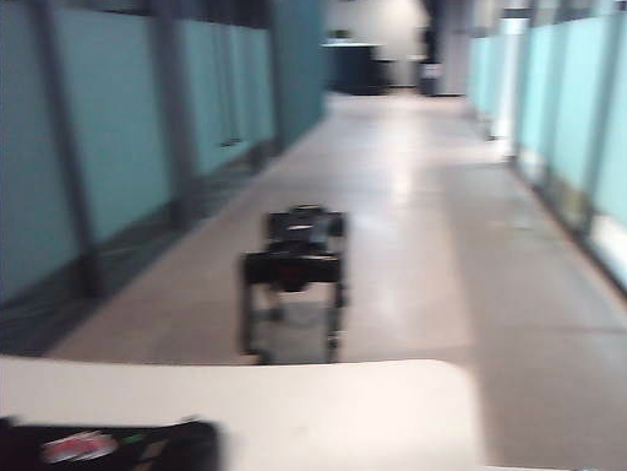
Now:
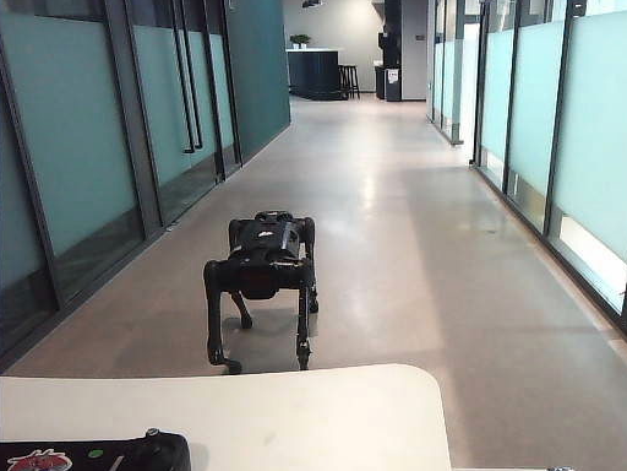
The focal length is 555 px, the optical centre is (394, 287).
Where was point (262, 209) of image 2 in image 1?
[296, 202]
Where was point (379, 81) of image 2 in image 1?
[416, 76]
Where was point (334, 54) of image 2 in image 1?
[373, 49]
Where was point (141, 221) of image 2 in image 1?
[179, 212]
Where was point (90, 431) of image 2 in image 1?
[130, 415]
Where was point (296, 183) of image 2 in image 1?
[331, 177]
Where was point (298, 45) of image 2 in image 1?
[338, 40]
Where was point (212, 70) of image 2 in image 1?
[251, 64]
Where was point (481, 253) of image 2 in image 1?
[515, 251]
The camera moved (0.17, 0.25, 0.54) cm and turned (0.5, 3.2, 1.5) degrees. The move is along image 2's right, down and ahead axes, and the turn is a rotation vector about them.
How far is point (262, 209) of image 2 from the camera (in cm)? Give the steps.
Match in image 1: (296, 202)
Lens distortion: small
Corrected for the turn = (296, 202) rotated by (-0.5, -3.2, -1.5) degrees = (262, 209)
Parallax in x = 262 - 262 = 0 px, too small to triangulate
Depth: about 382.4 cm
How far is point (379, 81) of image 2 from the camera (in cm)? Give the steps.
Match in image 1: (416, 76)
Lens distortion: small
Corrected for the turn = (416, 76) rotated by (-0.5, -3.2, -1.5) degrees = (380, 82)
Parallax in x = 380 - 379 = 1 px, too small to triangulate
Depth: about 691.5 cm
